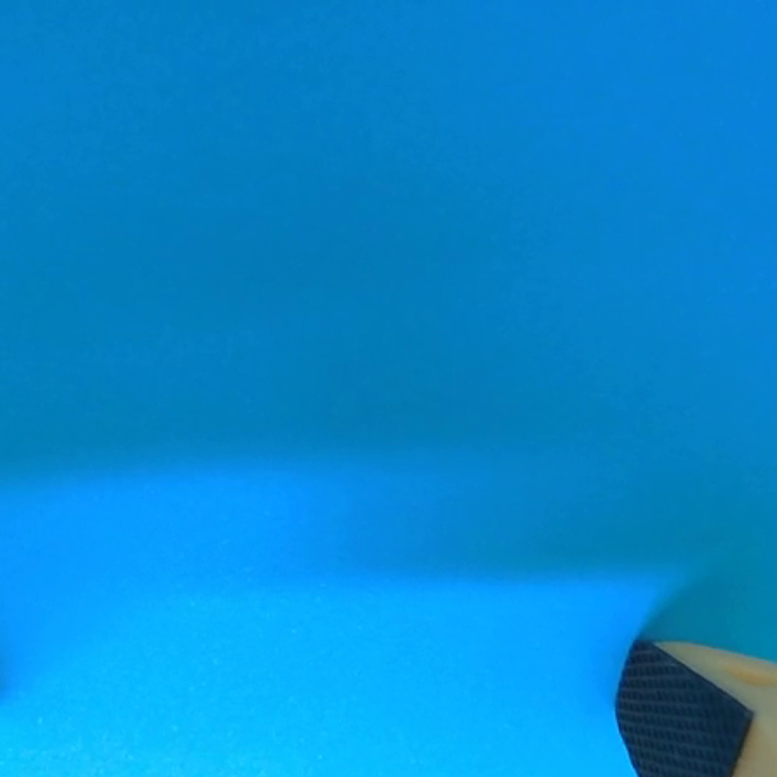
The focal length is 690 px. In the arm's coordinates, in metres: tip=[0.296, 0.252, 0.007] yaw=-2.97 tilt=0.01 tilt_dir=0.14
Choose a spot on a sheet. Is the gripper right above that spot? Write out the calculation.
Sheet: pixel (299, 348)
Spot straight below the gripper: (301, 677)
Error right in the picture ≈ 0.000 m
Error up in the picture ≈ 0.049 m
Picture right, in the arm's axes = (cos(yaw), sin(yaw)) = (cos(-2.97), sin(-2.97)) = (-0.985, -0.171)
Picture up, in the arm's axes = (-sin(yaw), cos(yaw)) = (0.171, -0.985)
Move = error right · picture right + error up · picture up = 0.000 · (-0.985, -0.171) + 0.049 · (0.171, -0.985) = (0.008, -0.048) m
Goal = tip + move = (0.296, 0.252) + (0.008, -0.048) = (0.304, 0.204) m
Distance to move = √(0.008² + (-0.048)²) = 0.049 m
Lined up (within 0.02 m)? 0.049 ≥ 0.02, so no
